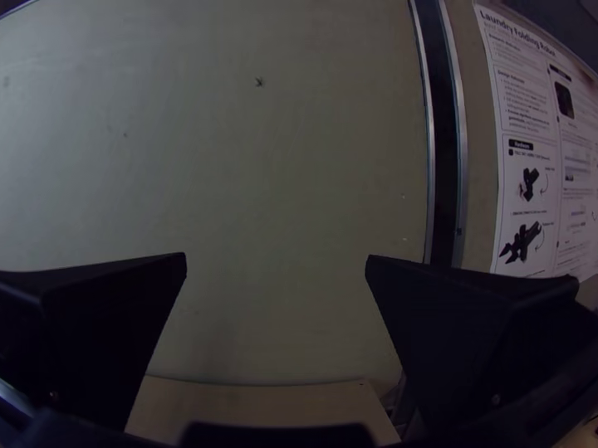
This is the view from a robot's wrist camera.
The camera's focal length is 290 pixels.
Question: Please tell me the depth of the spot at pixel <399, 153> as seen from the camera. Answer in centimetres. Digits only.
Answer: 56.6

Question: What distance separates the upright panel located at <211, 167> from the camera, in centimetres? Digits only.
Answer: 52.7

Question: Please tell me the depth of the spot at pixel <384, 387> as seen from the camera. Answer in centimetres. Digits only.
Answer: 63.7

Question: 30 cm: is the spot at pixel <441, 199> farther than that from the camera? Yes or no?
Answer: Yes

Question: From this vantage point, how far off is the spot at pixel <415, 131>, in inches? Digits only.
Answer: 22.2

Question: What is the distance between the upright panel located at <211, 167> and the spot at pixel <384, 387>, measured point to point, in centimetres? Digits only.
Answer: 68.0

